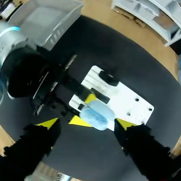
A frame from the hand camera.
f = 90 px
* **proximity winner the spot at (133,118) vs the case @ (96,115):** case @ (96,115)
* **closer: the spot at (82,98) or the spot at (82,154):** spot at (82,98)
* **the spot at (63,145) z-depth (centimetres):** 30.7
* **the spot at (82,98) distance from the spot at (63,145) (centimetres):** 27.0
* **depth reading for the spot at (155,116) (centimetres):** 32.2
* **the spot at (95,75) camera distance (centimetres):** 30.9
